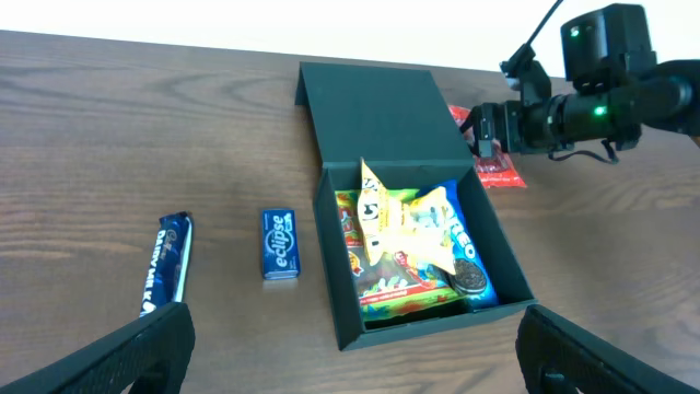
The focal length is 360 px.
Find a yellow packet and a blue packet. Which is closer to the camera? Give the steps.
Yellow packet: at (405, 228), depth: about 40.2 cm
Blue packet: at (164, 289), depth: about 33.5 cm
Compare the depths: 33.5 < 40.2
Closer: blue packet
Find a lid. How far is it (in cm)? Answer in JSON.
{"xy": [383, 120], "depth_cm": 45.2}
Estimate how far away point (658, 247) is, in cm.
57.9
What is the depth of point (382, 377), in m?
0.37
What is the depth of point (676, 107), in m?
0.28
